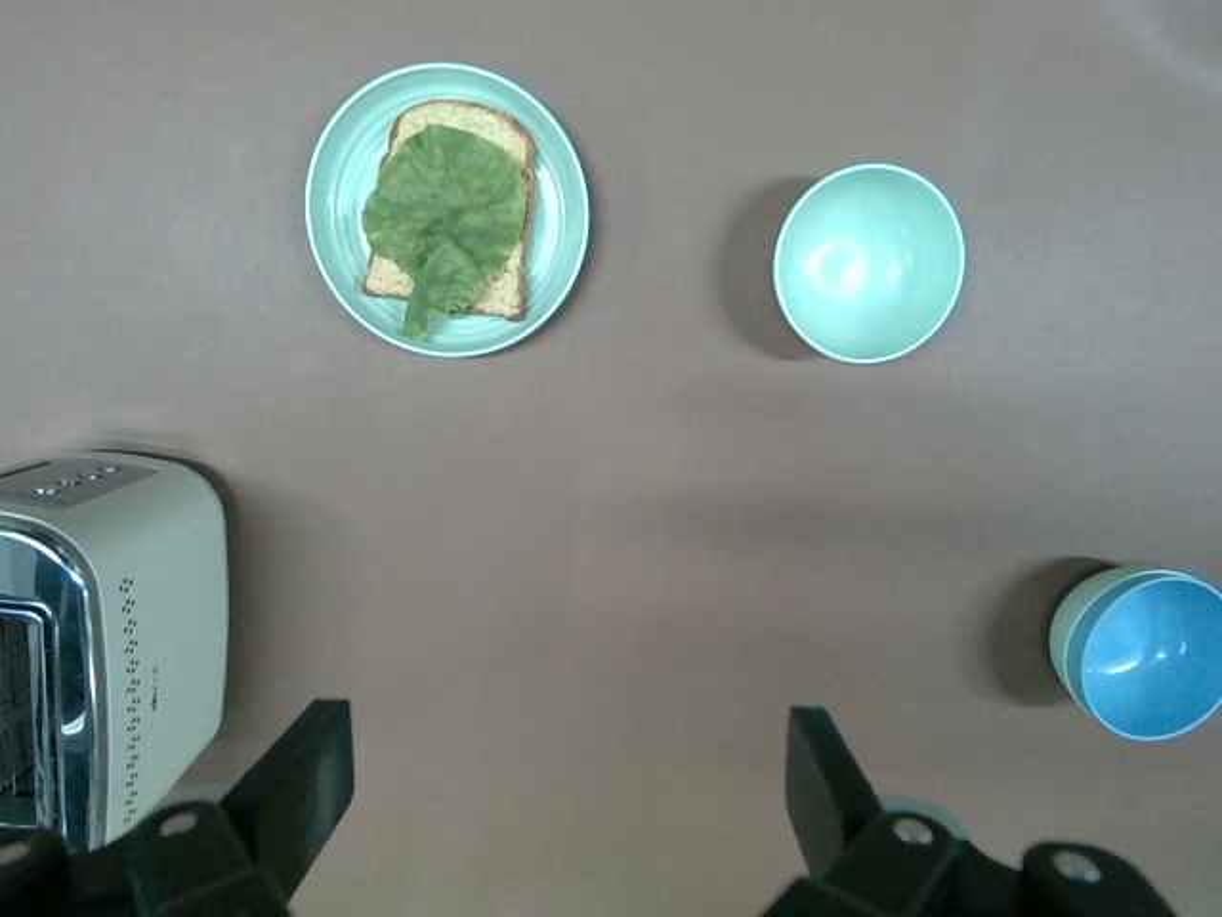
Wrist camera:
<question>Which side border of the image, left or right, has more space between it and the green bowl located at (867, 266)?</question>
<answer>Left.</answer>
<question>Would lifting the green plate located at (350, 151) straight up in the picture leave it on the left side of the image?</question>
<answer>Yes.</answer>
